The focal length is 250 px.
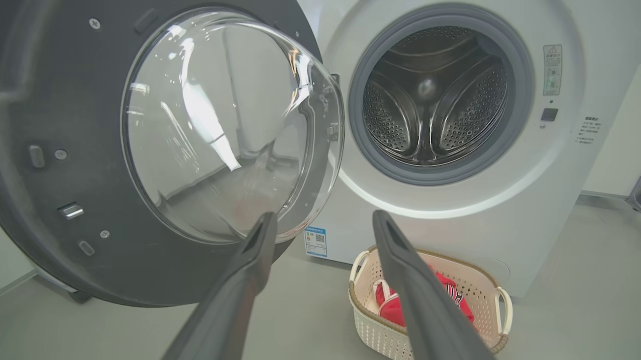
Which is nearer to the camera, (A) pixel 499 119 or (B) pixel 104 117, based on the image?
(B) pixel 104 117

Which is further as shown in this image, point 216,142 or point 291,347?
point 291,347

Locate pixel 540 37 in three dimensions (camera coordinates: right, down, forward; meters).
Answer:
(0.352, -0.248, 0.373)

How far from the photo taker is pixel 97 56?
177mm

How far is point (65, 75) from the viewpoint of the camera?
163 mm

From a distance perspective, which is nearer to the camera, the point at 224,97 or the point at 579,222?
the point at 224,97

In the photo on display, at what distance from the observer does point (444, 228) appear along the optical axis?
576 mm

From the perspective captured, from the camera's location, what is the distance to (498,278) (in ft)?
1.998

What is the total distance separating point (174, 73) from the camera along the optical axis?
22.1cm

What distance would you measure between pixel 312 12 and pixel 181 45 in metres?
0.306

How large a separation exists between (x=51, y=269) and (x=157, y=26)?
226 millimetres

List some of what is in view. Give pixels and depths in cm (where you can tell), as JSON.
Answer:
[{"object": "cream basket", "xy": [481, 290]}, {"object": "white washing machine", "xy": [450, 219], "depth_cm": 55.9}]

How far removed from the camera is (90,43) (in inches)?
6.76

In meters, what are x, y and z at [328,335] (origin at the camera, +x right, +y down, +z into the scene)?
(0.016, 0.307, 0.515)

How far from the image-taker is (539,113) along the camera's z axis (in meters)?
0.424

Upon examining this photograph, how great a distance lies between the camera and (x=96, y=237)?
205mm

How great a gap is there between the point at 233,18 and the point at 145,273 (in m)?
0.280
